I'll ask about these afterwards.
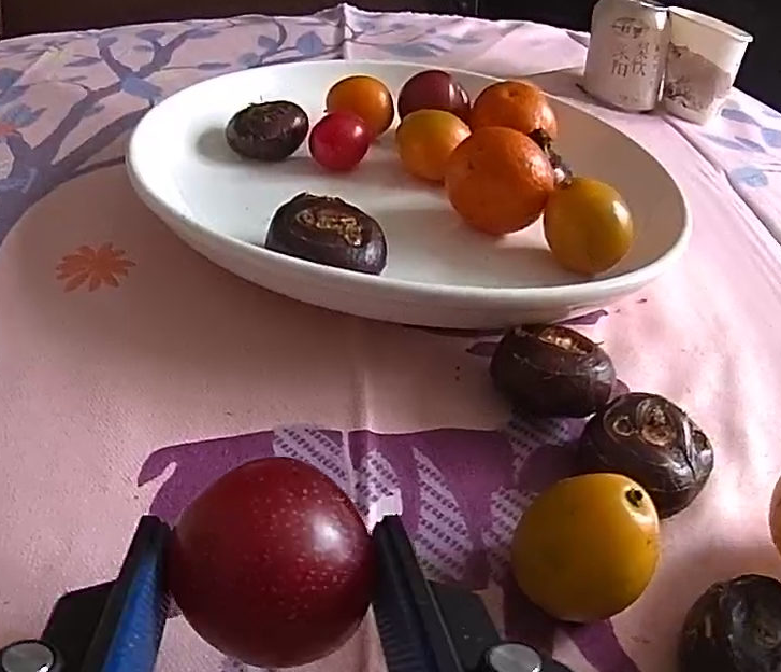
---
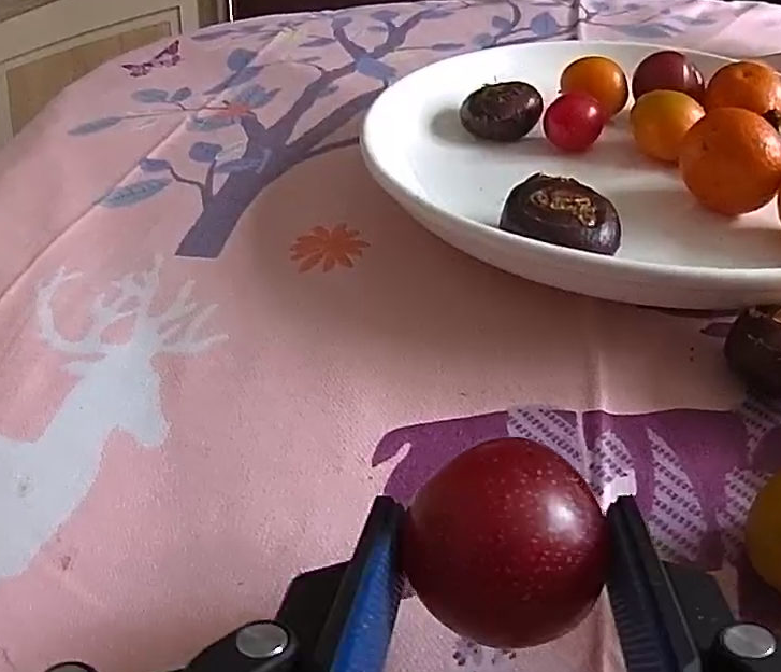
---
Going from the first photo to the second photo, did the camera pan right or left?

left

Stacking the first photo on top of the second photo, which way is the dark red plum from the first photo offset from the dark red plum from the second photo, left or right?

left

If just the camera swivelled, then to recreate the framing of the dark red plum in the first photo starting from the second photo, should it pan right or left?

right

